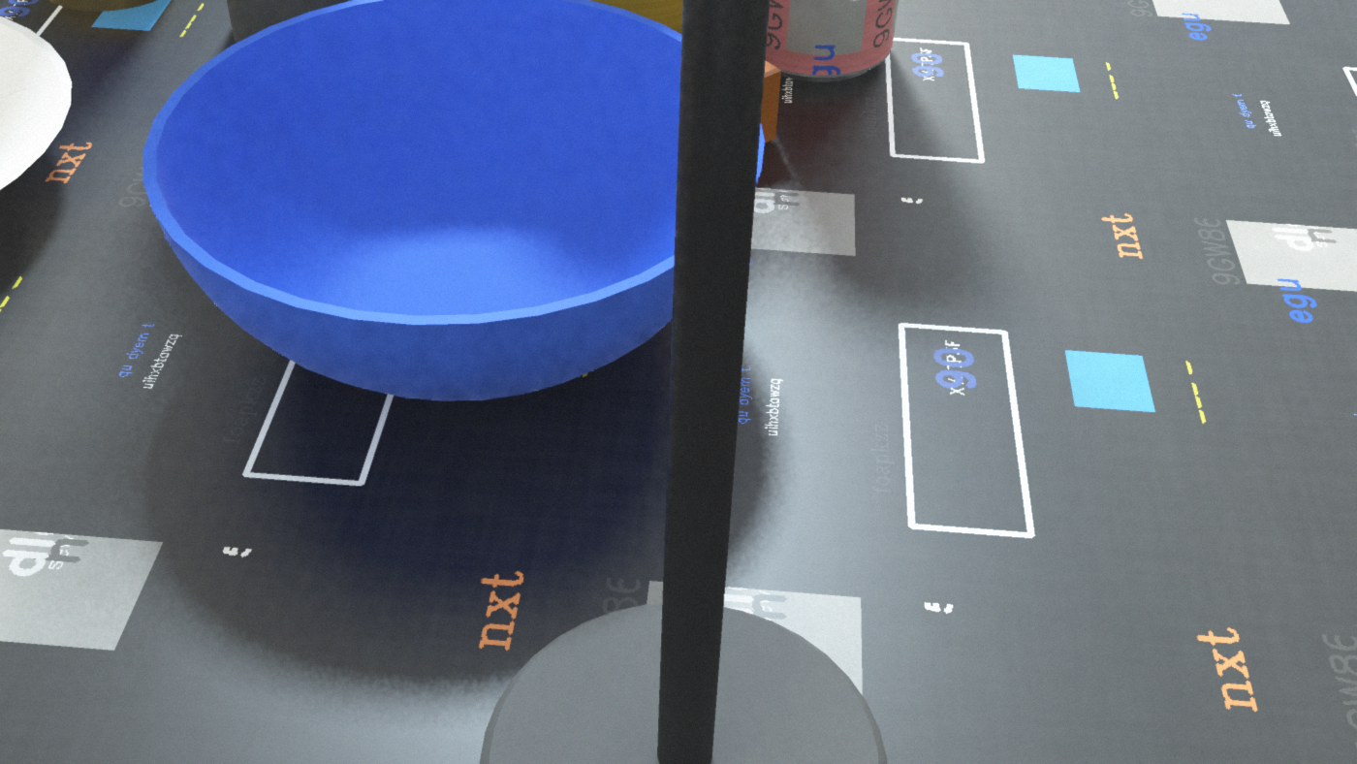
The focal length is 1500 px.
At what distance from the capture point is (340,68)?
419 mm

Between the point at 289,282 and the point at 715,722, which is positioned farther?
the point at 289,282

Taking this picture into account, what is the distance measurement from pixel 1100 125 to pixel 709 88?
32.6cm

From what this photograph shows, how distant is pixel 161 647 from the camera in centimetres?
31.6

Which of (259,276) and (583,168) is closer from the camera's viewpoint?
(259,276)

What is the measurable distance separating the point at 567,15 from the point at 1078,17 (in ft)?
0.686

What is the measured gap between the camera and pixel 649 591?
33.1 cm

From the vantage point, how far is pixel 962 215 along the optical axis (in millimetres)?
442

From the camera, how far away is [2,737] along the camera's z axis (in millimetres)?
298

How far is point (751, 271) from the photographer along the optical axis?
0.418 m

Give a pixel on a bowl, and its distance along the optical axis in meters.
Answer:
(432, 190), 0.430 meters

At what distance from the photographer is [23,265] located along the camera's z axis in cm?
41.1

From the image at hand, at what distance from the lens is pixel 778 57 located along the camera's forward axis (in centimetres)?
49.0

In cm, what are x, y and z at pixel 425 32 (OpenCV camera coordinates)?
(-7.2, -9.9, 42.6)

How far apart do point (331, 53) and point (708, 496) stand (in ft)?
0.770

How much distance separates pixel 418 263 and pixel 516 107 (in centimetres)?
5.8

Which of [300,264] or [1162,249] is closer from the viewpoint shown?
[300,264]

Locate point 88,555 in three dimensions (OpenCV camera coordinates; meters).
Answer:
(-0.131, 0.038, 0.334)
